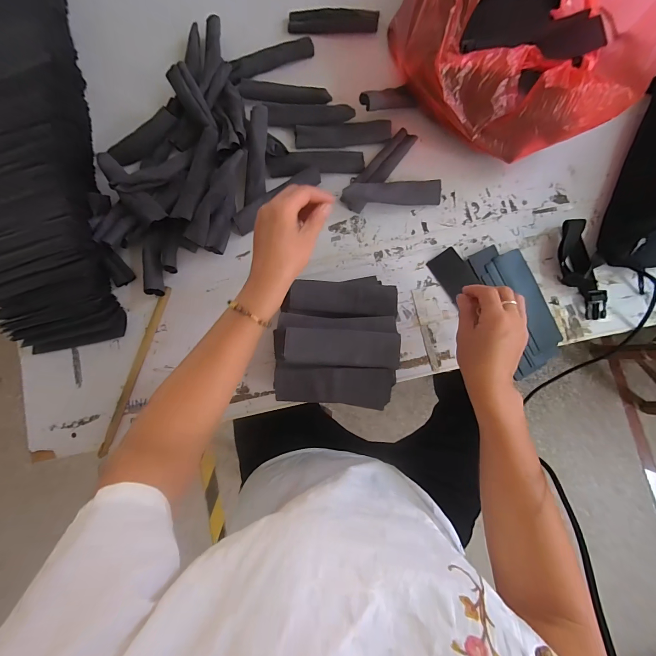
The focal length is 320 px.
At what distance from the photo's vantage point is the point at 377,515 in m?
0.29

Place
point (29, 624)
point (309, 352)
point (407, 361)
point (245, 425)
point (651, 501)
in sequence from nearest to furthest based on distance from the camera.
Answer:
point (29, 624), point (309, 352), point (407, 361), point (245, 425), point (651, 501)

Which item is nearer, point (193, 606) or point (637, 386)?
point (193, 606)

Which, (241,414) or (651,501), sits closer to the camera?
(241,414)

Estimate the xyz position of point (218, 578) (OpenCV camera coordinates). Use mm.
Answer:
(-73, 167, 211)

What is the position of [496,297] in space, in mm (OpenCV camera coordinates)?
(192, -35, 360)

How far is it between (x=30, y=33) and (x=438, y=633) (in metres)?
0.86

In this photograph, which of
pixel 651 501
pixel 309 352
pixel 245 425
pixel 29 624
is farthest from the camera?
pixel 651 501

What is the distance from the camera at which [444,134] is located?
0.49 metres

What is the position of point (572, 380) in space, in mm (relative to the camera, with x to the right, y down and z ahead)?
(895, 193, 1155)

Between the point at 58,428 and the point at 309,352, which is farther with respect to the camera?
the point at 58,428

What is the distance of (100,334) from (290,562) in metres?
0.46

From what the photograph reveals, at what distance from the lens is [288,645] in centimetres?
17.4

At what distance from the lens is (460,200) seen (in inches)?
19.30

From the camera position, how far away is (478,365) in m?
0.36

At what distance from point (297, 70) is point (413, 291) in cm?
41.7

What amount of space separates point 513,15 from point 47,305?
0.83m

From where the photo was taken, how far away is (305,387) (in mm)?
419

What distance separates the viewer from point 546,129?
1.345 ft

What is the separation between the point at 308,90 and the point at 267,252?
355mm

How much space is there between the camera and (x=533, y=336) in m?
0.47

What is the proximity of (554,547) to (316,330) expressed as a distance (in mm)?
327

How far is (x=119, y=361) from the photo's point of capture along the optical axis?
49.4cm
